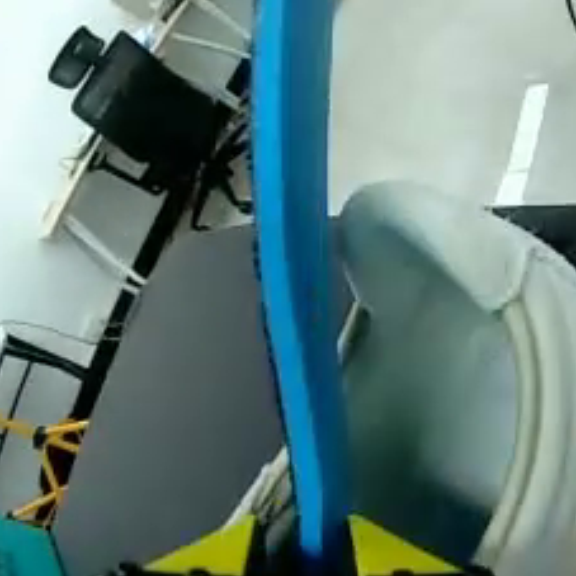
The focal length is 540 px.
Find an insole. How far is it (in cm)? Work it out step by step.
Location: (300, 216)
Edges: (262, 304), (333, 302)
Span in the image = √((333 - 262)² + (304 - 302)²) = 71 px
True span ≈ 1.3 cm
Depth = focal length · true span / span in the image = 540 · 1.3 / 71 = 9.9 cm
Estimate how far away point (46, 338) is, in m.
2.826
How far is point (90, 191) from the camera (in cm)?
283.0
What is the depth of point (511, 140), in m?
1.322
